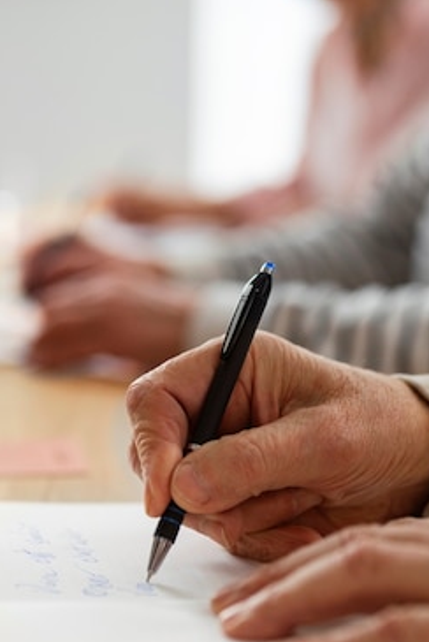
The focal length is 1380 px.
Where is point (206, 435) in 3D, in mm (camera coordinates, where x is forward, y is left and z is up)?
(689, 4, -57)

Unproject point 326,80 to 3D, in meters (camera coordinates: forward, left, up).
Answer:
(2.64, -0.21, 0.46)

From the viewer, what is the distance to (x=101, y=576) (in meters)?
0.65

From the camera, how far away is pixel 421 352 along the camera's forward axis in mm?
1061

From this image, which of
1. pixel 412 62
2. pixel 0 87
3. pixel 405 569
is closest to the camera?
pixel 405 569

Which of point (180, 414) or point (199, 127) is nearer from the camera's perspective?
point (180, 414)

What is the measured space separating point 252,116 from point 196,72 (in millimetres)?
213

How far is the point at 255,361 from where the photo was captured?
0.70m

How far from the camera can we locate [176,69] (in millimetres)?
3962

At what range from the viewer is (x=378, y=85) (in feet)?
7.87

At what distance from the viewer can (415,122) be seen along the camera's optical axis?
2.30 meters

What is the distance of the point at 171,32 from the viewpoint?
3940mm

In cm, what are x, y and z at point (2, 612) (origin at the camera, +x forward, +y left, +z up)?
(58, 9, -12)

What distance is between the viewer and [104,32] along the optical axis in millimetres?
3918

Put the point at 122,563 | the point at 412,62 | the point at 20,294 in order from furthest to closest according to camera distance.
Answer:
the point at 412,62
the point at 20,294
the point at 122,563

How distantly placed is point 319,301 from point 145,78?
2894mm

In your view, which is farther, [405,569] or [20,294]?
[20,294]

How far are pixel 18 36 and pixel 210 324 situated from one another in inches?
112

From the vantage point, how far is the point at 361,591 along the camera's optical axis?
21.8 inches

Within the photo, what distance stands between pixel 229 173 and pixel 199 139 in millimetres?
133

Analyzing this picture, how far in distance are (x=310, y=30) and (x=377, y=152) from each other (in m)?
1.69

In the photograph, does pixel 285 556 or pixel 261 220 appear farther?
pixel 261 220

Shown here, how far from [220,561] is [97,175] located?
337 cm
